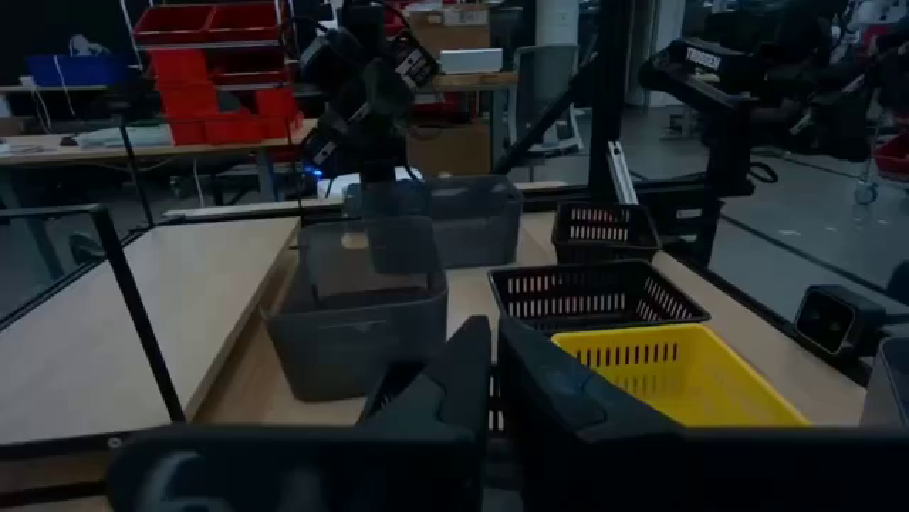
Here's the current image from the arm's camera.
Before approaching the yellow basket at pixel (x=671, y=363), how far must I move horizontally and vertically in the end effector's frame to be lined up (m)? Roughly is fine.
Go 0.14 m right and 0.13 m down.
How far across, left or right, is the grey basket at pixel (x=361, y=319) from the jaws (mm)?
It's 78 mm left.
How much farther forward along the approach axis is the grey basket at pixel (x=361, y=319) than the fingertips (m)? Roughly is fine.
0.19 m or so.
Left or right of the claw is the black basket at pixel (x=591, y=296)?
Looks like right.
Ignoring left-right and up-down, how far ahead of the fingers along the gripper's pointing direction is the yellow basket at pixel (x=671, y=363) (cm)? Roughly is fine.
19 cm or so.
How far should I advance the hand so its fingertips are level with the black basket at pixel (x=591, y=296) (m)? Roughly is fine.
Roughly 0.31 m ahead of the tips.
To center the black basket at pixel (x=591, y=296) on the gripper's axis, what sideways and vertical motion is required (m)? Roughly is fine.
Move 0.12 m right and 0.13 m down.
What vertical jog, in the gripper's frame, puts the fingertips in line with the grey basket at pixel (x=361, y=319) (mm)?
Shift 94 mm down.
